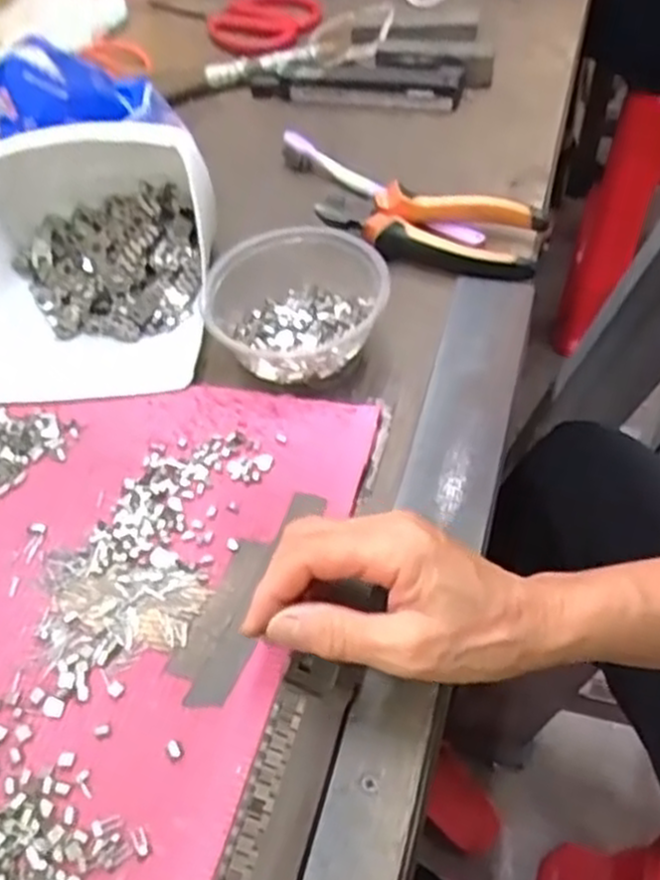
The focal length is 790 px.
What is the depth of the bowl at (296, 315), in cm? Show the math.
Opposite edges: (202, 303), (387, 303)
Physical span across the line of sight ≈ 11.2 cm
Span in the image = 387 - 202 = 185 px
Distance = focal length · physical span / span in the image = 790 · 11.2 / 185 = 47.8 cm
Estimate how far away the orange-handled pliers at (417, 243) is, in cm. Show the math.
Opposite edges: (325, 201), (544, 231)
Physical span across the line of sight ≈ 14.8 cm
Span in the image = √((544 - 325)² + (231 - 201)²) = 221 px
Distance = focal length · physical span / span in the image = 790 · 14.8 / 221 = 52.9 cm
